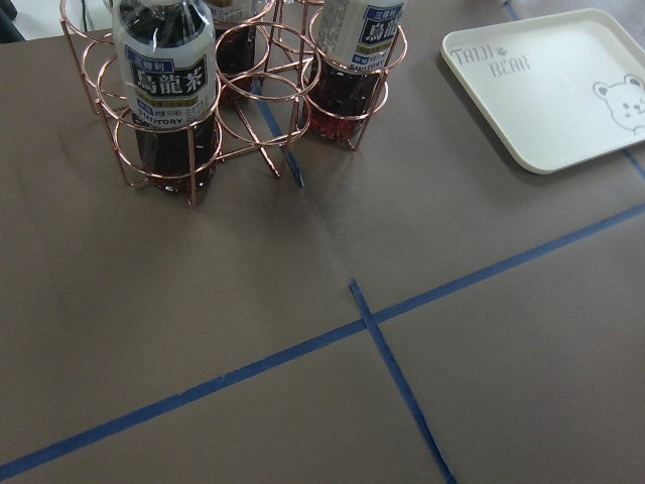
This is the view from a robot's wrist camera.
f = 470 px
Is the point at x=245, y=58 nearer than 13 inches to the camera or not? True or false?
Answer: false
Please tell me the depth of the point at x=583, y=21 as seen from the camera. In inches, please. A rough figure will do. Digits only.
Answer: 26
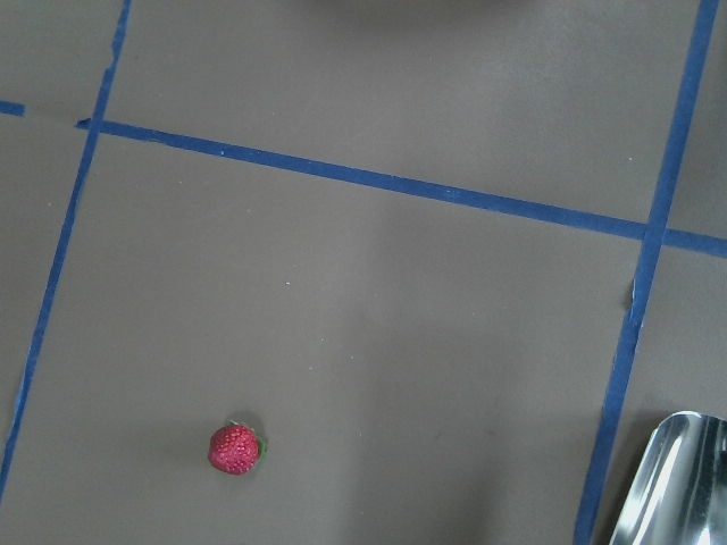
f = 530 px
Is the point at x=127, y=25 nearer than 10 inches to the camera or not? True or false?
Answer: false
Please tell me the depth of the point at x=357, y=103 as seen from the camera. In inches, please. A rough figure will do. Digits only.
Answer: 14
